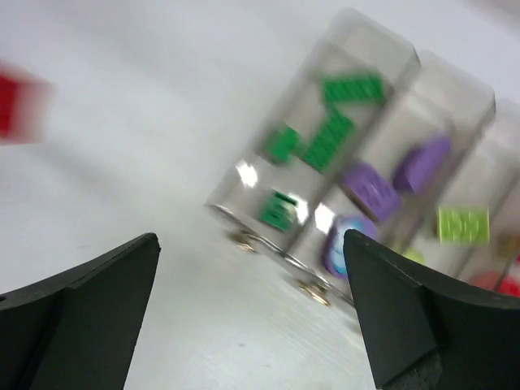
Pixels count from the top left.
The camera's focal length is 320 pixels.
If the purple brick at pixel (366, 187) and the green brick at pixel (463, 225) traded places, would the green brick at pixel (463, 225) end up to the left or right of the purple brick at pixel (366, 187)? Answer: left
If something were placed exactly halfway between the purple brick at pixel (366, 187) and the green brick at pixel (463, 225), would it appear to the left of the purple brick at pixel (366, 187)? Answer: no
